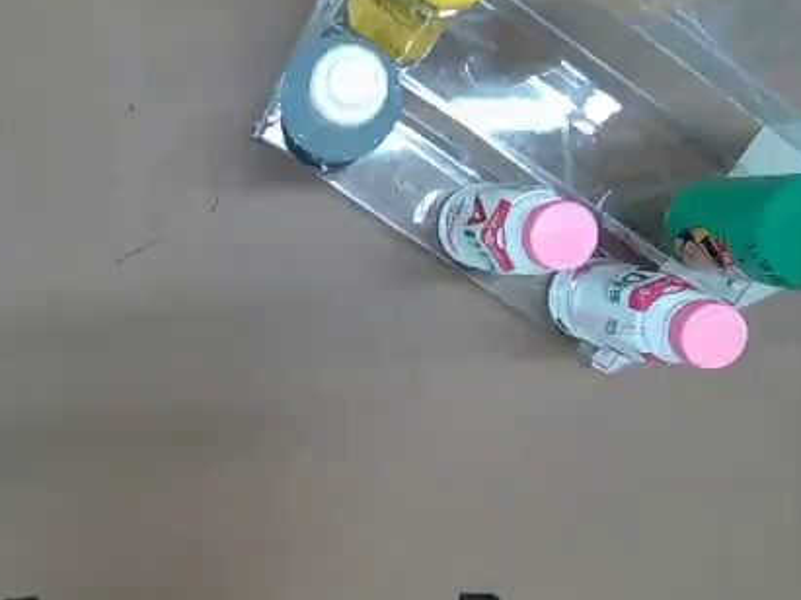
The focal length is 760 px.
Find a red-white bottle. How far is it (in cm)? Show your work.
Position in the image: (649, 316)
Edge pixels: (634, 356), (662, 273)
Span in pixels = √((662 - 634)² + (356 - 273)²) = 88 px
Physical span ≈ 5.7 cm
Distance = focal length · physical span / span in pixels = 760 · 5.7 / 88 = 49.2 cm
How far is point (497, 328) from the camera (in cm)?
63.5
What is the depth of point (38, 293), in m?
0.62
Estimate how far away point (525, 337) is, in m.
0.64
